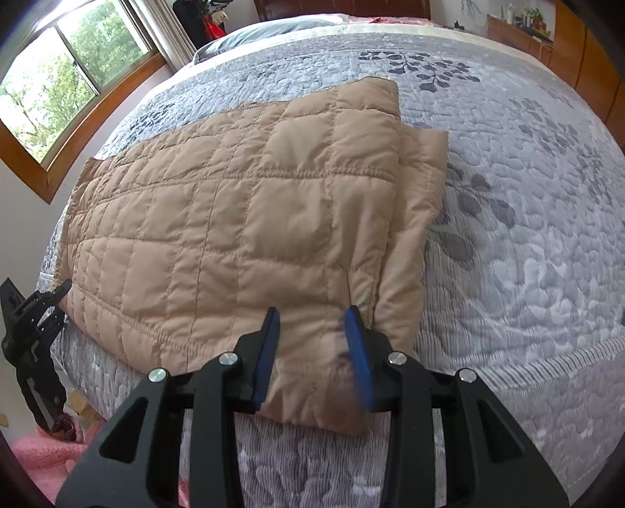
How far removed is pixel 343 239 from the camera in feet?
0.418

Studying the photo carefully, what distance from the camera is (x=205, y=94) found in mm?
364

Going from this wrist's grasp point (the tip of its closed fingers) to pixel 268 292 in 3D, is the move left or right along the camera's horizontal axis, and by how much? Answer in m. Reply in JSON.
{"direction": "left", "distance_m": 0.026}

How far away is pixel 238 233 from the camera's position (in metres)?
0.137

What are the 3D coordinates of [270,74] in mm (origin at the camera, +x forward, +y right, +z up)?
(328, -75, 322)

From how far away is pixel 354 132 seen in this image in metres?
0.143

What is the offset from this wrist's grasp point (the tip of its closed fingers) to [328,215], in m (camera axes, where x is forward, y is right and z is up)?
(0.001, 0.007, 0.059)

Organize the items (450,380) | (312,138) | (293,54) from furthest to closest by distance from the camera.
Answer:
1. (293,54)
2. (312,138)
3. (450,380)

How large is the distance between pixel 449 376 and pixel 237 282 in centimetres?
11.5

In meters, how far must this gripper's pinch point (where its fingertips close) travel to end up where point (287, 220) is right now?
0.059

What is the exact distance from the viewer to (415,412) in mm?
53

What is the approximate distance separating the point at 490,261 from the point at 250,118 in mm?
223

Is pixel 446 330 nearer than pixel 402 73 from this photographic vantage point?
Yes

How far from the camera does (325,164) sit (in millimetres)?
141

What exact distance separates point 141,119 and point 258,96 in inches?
17.03

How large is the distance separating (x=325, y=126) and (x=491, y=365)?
0.197 metres

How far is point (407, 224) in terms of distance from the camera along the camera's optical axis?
0.127 meters

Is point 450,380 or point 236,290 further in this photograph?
point 236,290

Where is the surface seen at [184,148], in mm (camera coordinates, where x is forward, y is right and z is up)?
(181, -118, 100)

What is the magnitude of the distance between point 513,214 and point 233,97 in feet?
1.357

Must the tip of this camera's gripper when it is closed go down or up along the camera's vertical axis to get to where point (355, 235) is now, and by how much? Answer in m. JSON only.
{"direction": "up", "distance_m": 0.048}

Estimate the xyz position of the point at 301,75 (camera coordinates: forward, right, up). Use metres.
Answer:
(0.295, -0.018, 0.282)

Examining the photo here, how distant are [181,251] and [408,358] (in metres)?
0.144

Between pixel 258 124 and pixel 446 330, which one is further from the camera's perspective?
pixel 258 124

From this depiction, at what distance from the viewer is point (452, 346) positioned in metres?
0.126

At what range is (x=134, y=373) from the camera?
0.542ft

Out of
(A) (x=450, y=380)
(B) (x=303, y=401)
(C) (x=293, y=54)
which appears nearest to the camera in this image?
(A) (x=450, y=380)
